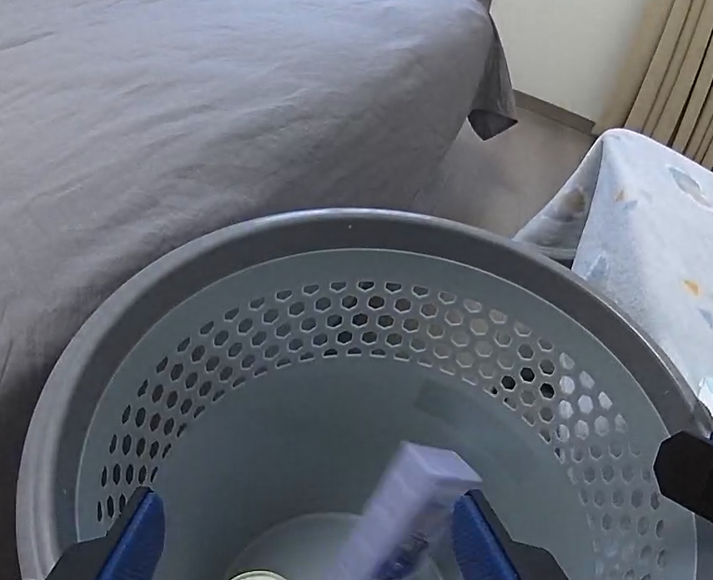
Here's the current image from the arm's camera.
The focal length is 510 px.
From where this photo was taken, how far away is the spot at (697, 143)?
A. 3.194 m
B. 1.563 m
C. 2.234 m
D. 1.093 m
B.

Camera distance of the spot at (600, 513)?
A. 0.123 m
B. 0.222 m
B.

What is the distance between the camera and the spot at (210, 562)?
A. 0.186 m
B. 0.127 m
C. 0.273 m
C.

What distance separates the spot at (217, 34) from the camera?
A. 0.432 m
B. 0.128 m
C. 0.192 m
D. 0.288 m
A.

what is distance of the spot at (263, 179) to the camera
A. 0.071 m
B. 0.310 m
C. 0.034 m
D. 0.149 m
B.

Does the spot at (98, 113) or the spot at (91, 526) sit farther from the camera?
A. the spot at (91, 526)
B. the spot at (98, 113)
B.

